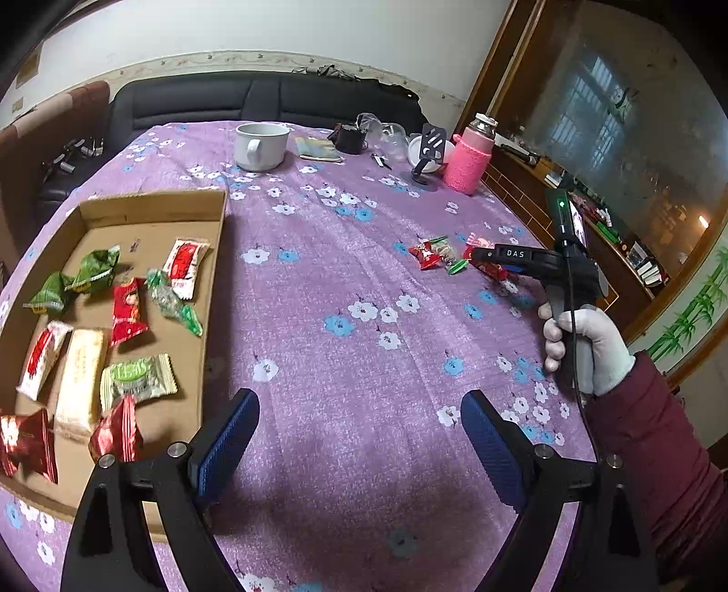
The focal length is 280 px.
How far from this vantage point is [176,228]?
0.250 metres

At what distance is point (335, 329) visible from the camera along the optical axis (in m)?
0.231

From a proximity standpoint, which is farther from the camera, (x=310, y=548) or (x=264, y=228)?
(x=264, y=228)

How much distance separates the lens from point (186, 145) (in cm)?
39.2

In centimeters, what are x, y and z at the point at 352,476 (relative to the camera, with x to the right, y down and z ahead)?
(-0.4, 10.5, 15.9)

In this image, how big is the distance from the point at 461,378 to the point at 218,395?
0.650 ft

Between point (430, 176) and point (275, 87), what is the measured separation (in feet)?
3.676

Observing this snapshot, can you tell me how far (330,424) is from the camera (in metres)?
0.178

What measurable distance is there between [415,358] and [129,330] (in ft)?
0.759

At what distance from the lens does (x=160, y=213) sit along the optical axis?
241mm

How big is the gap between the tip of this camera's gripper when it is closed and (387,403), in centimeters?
8.0

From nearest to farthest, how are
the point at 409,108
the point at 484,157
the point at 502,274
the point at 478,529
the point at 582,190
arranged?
1. the point at 478,529
2. the point at 502,274
3. the point at 484,157
4. the point at 582,190
5. the point at 409,108

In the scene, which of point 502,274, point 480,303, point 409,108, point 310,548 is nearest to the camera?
point 310,548

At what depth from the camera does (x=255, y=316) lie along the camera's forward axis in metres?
0.216

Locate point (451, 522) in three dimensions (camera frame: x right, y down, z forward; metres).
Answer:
(0.064, 0.146, 0.148)

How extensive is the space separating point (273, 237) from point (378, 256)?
0.116m

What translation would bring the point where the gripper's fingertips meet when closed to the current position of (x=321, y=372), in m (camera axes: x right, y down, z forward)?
(-0.028, 0.009, 0.072)

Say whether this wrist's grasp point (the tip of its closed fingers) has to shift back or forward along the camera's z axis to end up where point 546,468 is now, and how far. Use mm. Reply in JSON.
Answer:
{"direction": "back", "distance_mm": 71}

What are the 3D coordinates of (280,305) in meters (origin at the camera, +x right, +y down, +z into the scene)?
(-0.067, -0.007, 0.230)

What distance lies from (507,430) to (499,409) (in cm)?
16.9

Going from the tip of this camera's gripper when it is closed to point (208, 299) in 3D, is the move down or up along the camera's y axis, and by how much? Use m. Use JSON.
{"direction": "up", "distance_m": 0.044}

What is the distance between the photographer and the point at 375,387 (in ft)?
0.679

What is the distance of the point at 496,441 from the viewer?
0.079 metres

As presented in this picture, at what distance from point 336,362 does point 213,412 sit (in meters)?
0.100

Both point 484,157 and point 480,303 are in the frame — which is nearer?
point 480,303

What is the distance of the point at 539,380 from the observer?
0.855 ft

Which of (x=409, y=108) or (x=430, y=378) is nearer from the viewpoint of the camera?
(x=430, y=378)
